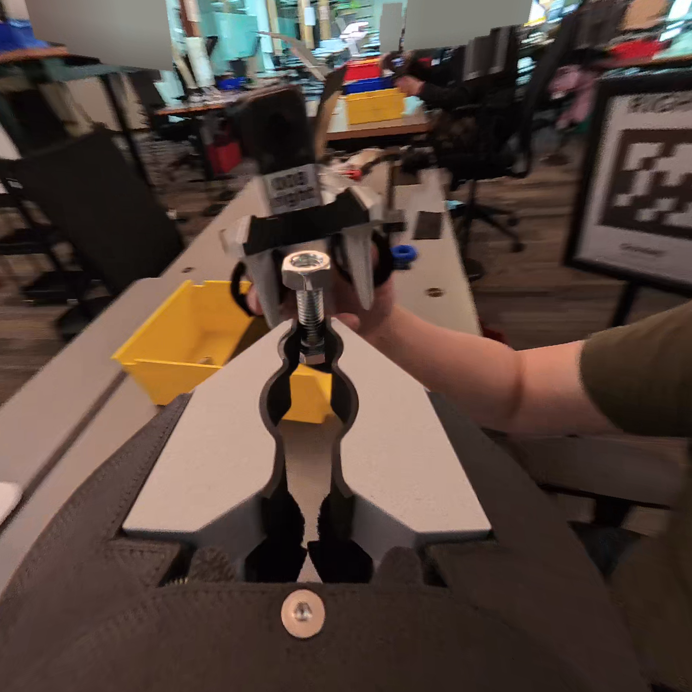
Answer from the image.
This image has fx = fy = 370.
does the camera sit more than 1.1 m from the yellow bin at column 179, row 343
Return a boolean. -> false
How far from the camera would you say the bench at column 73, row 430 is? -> 0.509 m
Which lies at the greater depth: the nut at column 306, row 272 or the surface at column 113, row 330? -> the surface at column 113, row 330
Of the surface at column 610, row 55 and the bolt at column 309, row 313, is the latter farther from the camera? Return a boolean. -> false
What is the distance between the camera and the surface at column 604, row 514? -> 0.587 m
